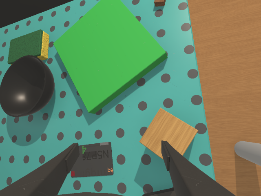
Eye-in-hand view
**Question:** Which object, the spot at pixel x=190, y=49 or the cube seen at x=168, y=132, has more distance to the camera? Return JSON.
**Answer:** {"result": "spot at pixel x=190, y=49"}

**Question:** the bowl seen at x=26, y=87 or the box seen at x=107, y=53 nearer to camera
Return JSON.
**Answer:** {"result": "box"}

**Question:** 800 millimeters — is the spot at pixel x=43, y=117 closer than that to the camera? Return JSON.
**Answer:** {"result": true}

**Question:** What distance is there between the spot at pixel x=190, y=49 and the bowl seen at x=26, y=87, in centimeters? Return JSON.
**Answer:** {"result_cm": 35.6}

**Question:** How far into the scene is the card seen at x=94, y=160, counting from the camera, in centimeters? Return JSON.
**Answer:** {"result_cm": 27.7}

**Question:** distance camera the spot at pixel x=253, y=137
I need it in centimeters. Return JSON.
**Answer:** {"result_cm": 86.9}

